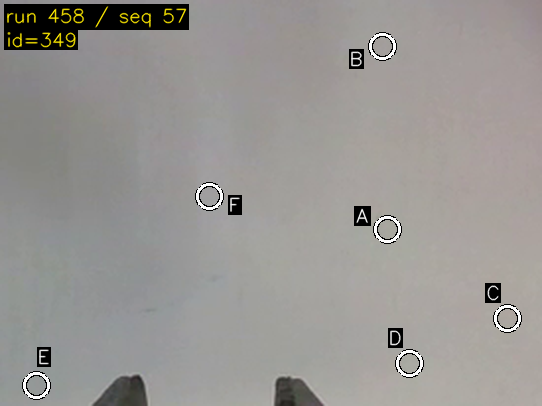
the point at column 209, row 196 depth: 7.2 in.
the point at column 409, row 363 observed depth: 7.5 in.
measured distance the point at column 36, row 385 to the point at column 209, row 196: 2.2 in.
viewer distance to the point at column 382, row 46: 7.4 in.
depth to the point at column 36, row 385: 6.9 in.
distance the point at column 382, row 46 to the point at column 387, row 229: 1.6 in.
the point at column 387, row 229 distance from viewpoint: 7.5 in.
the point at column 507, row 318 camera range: 7.7 in.
